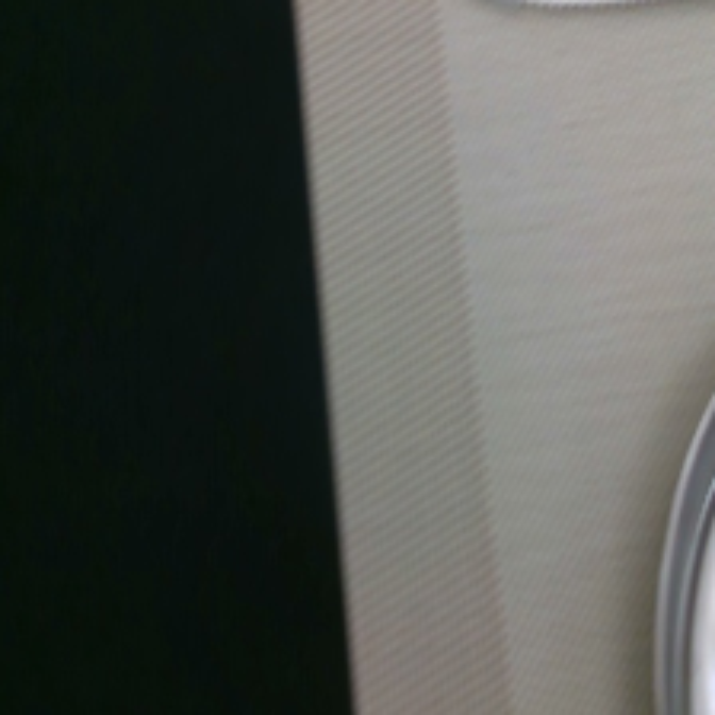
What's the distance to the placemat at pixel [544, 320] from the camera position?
22.5 cm
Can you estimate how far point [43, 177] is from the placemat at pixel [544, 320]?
14.8 cm
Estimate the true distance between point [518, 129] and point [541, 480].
6.9 cm
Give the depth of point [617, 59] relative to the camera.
23.4 cm
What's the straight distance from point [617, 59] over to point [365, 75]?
7.5 cm
